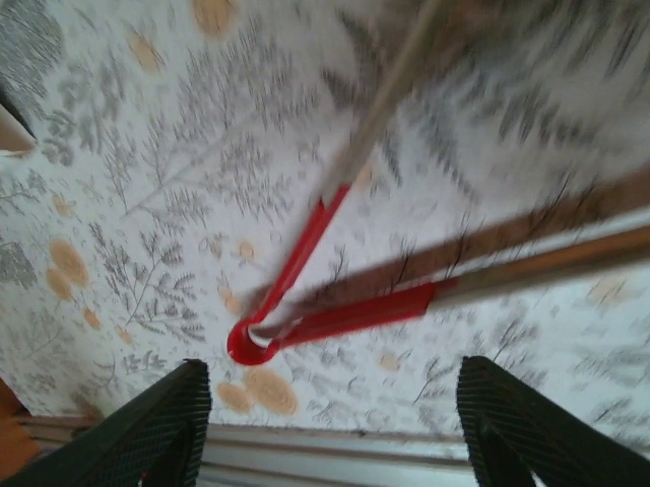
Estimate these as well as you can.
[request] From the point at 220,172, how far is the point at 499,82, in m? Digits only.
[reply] 0.120
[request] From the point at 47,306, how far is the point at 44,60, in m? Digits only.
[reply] 0.235
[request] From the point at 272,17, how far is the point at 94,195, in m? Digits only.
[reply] 0.163
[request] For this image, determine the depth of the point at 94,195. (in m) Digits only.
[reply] 0.236
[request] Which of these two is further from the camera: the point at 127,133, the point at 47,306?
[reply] point at 47,306
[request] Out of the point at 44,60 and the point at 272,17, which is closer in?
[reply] point at 272,17
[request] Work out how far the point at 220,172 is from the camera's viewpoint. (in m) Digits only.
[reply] 0.182
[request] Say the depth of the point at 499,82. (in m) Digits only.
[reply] 0.116
